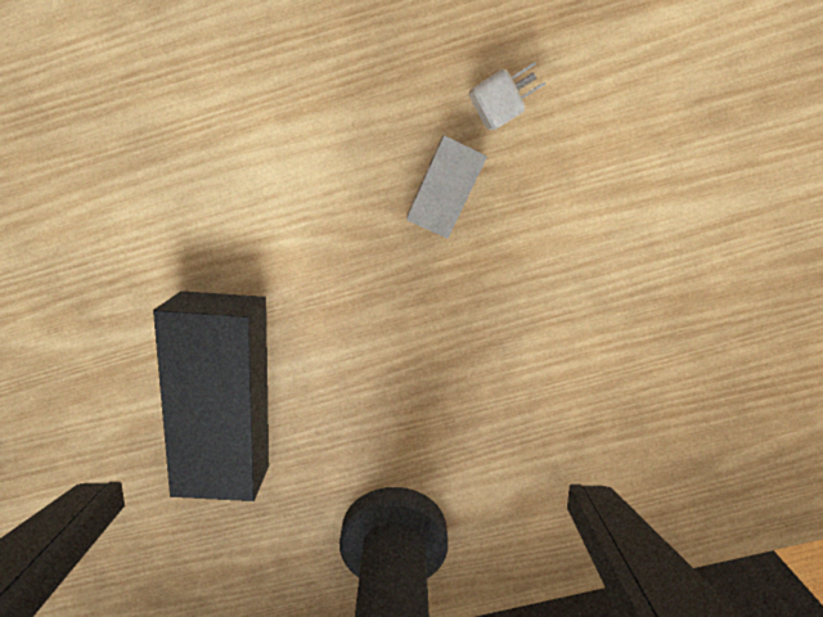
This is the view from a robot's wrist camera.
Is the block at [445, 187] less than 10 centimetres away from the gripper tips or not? No.
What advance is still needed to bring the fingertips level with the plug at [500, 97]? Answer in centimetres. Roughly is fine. 24 centimetres.
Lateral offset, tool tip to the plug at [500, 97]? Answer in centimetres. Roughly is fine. Right: 7 centimetres.
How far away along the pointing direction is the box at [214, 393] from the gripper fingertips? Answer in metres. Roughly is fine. 0.23 metres.
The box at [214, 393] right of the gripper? No.
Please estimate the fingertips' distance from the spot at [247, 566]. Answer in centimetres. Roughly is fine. 42 centimetres.
